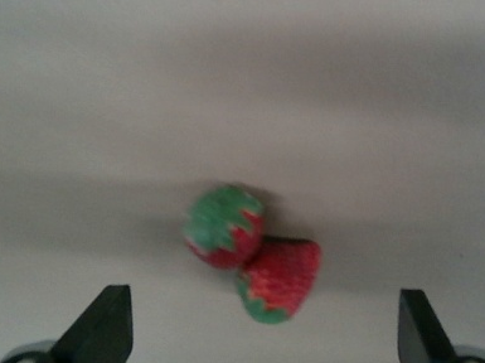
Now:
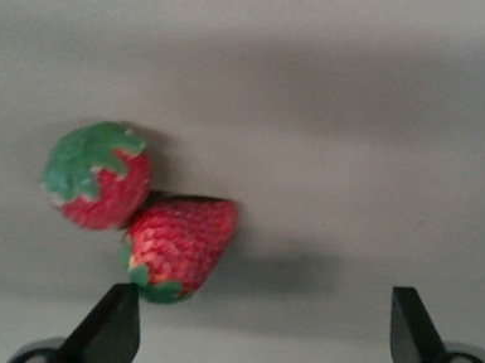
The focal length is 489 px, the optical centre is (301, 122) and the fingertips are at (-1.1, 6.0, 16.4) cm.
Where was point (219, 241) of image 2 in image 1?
[312, 275]
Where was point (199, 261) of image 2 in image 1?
[300, 291]
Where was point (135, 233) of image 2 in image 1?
[254, 272]
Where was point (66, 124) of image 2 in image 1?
[192, 184]
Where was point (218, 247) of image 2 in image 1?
[312, 280]
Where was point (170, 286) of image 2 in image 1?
[280, 311]
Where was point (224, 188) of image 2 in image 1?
[313, 233]
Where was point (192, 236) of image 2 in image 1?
[294, 273]
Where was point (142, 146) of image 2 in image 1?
[259, 206]
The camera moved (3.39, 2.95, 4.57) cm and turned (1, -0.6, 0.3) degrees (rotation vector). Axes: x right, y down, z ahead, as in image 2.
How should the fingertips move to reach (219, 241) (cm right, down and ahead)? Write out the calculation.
Match in image 1: (312, 275)
Lens distortion: small
With the camera's turn undone = (312, 275) rotated by (-1, 0.6, -0.3) degrees = (318, 284)
Shift in x = 318 - 219 = 99 px
Pixels from centre = 318 - 301 = 17 px
Depth = (focal length * move right - pixels from centre * move ahead) / shift = (489 * 3.39 - 17 * 4.57) / 99 = (1657.71 - 77.69) / 99 = 1580.02 / 99 = 16.0 cm
Right of the camera = (x - centre x) * depth / focal length = (219 - 301) * 16.0 / 489 = -2.7 cm
Down from the camera = (y - centre y) * depth / focal length = (241 - 122) * 16.0 / 489 = 3.9 cm
From the fingertips = (right, down, depth) - fingertips = (-2.7, 3.9, 16.0) - (-1.1, 6.0, 16.4) = (-1.6, -2.1, -0.4) cm
If I closed now, would that point be between the fingertips? no
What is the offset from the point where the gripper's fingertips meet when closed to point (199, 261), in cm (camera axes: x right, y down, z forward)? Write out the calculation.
Match in image 1: (300, 291)
Lens distortion: small
With the camera's turn undone = (300, 291) rotated by (-1, 0.6, -0.3) degrees = (306, 301)
Shift in x = 306 - 199 = 107 px
Pixels from centre = 306 - 301 = 5 px
Depth = (focal length * move right - pixels from centre * move ahead) / shift = (489 * 3.39 - 5 * 4.57) / 107 = (1657.71 - 22.85) / 107 = 1634.86 / 107 = 15.3 cm
Right of the camera = (x - centre x) * depth / focal length = (199 - 301) * 15.3 / 489 = -3.2 cm
Down from the camera = (y - centre y) * depth / focal length = (261 - 122) * 15.3 / 489 = 4.3 cm
From the fingertips = (right, down, depth) - fingertips = (-3.2, 4.3, 15.3) - (-1.1, 6.0, 16.4) = (-2.1, -1.7, -1.1) cm
If I closed now, would that point be between the fingertips? maybe
